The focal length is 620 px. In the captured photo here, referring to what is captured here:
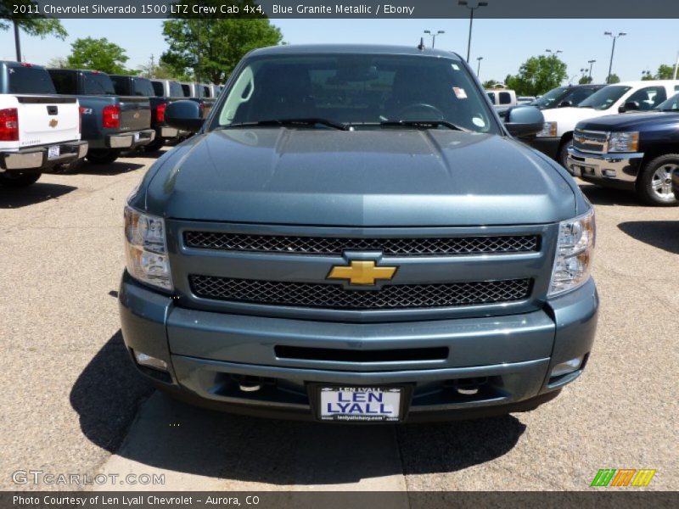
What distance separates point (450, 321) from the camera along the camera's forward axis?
2334 mm

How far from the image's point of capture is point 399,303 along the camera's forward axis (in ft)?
7.64

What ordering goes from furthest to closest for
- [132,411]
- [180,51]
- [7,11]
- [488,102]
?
1. [180,51]
2. [7,11]
3. [488,102]
4. [132,411]

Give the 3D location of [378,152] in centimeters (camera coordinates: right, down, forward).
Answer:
(17, -45, 271)

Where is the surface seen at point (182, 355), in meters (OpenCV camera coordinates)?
(-0.59, 0.38, 2.33)

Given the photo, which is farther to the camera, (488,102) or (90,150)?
(90,150)

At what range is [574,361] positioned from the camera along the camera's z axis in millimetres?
2486

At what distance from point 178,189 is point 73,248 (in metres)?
4.40

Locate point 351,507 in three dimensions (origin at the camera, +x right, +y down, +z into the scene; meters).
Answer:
(0.05, 1.00, 2.45)

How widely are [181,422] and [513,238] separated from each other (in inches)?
71.4

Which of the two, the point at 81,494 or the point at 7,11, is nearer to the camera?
the point at 81,494

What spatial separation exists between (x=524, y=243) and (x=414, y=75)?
5.95 feet

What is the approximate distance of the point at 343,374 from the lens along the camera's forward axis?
2.24m

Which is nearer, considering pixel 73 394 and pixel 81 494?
pixel 81 494

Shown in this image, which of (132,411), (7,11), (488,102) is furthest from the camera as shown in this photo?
(7,11)

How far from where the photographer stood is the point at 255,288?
235 centimetres

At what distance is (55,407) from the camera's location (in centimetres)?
312

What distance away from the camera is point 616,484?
8.68 ft

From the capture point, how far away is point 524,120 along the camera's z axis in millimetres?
4176

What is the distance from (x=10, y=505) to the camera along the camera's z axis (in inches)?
94.7

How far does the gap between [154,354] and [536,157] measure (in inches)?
74.7

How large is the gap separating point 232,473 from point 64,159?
7.55 meters

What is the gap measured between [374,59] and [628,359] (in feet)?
8.02
